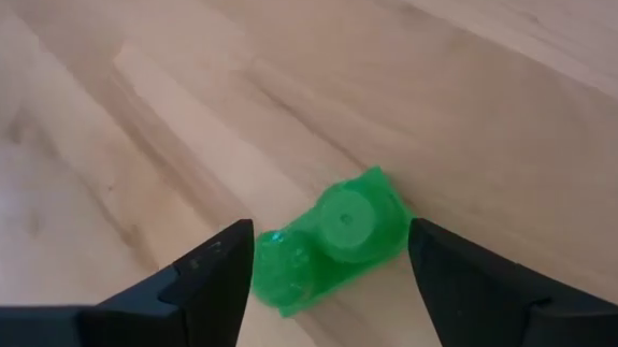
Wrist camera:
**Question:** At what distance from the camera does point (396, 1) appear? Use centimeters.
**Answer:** 15.5cm from the camera.

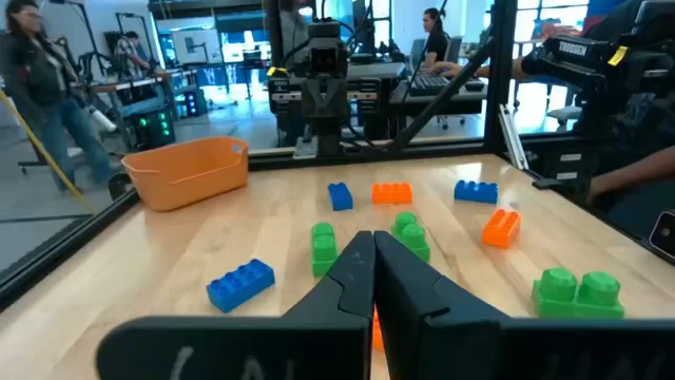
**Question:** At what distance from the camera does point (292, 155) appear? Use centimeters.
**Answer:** 78.2cm from the camera.

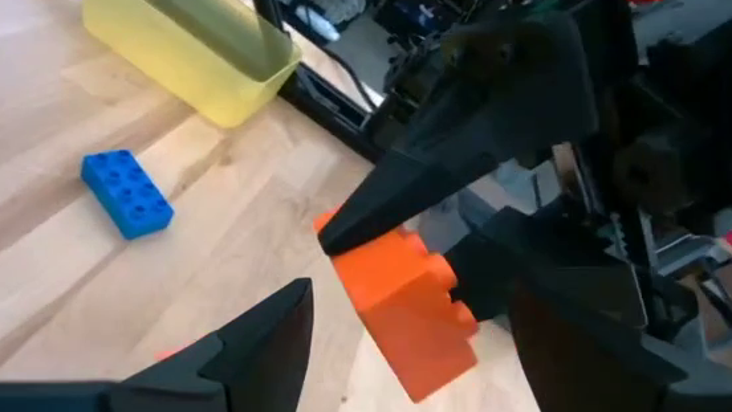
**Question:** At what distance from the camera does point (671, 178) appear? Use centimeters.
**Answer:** 11.7cm from the camera.

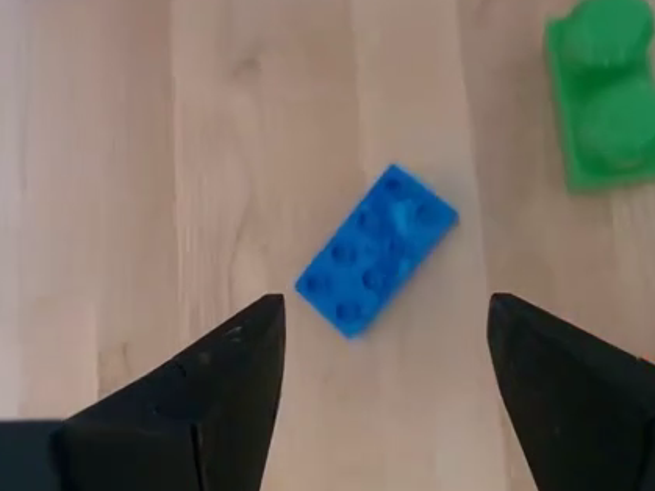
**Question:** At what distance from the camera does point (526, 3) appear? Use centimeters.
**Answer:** 19.7cm from the camera.

